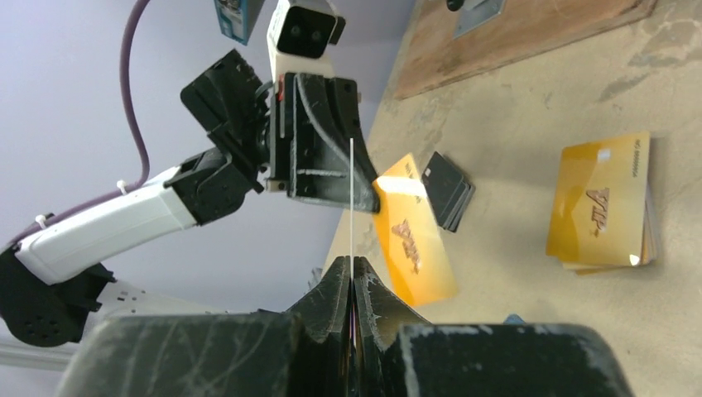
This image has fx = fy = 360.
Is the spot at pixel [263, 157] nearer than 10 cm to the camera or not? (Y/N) N.
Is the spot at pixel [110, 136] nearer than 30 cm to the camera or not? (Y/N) N.
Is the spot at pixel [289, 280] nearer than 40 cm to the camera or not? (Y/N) N.
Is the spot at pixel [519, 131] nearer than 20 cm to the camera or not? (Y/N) N.
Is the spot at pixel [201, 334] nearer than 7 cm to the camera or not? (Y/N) Y.
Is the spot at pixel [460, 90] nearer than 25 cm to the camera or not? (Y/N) N.
